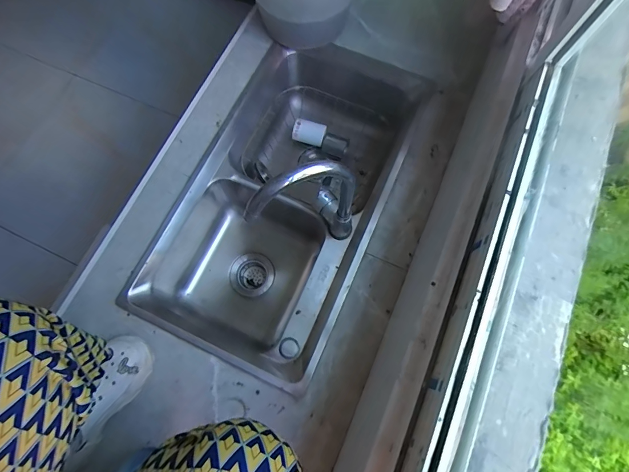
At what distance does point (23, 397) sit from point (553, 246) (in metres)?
0.605

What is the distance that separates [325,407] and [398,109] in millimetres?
703

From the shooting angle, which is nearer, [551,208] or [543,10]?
[551,208]

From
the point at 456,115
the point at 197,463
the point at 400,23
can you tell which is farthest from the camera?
the point at 400,23

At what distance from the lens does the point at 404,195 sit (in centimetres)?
76.1

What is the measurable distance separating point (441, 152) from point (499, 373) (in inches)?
19.30

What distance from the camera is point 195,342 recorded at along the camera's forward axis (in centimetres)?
66.7

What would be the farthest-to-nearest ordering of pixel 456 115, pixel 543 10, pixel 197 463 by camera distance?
1. pixel 456 115
2. pixel 543 10
3. pixel 197 463

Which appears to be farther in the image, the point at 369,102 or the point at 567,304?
the point at 369,102

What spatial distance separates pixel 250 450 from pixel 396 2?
1.064m

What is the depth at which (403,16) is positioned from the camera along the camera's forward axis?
0.927 metres

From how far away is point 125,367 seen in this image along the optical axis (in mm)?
584

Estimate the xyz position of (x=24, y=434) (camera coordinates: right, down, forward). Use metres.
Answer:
(-0.202, 0.138, 0.241)

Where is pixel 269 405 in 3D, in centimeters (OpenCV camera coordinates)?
(-8.3, 30.6, 64.1)

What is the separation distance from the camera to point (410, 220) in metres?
0.746

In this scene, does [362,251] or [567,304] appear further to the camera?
[362,251]

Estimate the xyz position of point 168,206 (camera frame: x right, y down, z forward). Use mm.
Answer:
(-314, -64, 752)

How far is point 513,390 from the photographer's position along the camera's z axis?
0.457 metres

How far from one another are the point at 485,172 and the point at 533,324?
0.725ft

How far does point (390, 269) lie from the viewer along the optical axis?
717mm

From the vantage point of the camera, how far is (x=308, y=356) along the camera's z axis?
2.177ft

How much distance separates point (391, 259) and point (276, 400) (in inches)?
13.56

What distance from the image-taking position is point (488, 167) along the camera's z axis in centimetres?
53.9
